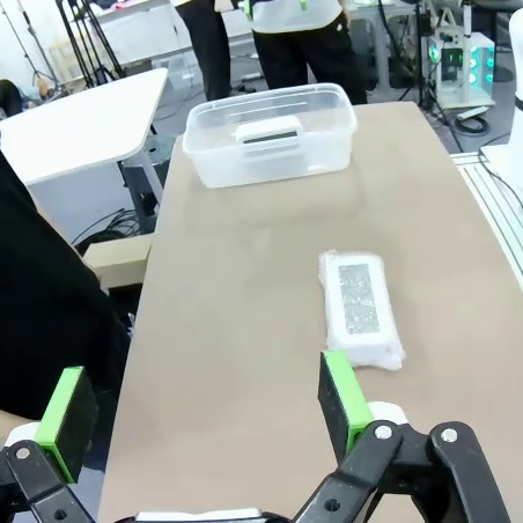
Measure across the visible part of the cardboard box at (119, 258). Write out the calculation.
Actual size ≈ 21.2 cm
Endpoints: (116, 239), (124, 285)
Apparent size = sqrt((124 - 116)^2 + (285 - 239)^2) = 47 px
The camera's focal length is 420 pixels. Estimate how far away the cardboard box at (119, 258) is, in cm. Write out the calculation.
Depth = focal length * actual size / apparent size = 420 * 21.2 / 47 = 189.4 cm
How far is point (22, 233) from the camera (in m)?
0.557
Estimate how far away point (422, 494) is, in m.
0.086
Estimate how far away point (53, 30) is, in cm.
365.5
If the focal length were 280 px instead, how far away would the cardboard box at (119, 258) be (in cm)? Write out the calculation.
Depth = focal length * actual size / apparent size = 280 * 21.2 / 47 = 126.3 cm
